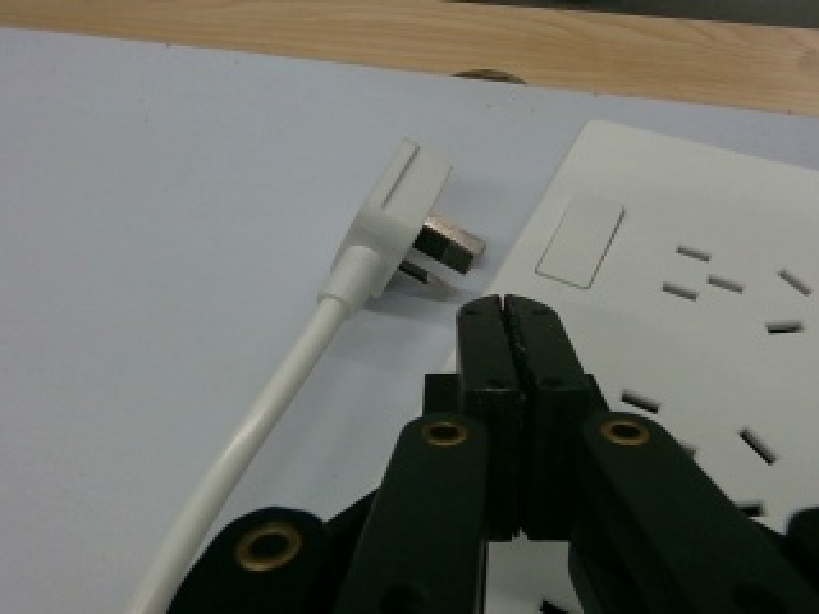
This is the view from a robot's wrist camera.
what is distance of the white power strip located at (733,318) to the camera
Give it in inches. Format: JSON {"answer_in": 5.0}
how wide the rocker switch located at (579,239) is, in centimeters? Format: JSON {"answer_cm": 1.3}
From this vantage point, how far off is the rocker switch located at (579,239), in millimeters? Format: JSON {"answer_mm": 143}
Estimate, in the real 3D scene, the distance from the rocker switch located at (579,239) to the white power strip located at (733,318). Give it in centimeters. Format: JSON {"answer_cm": 4.1}
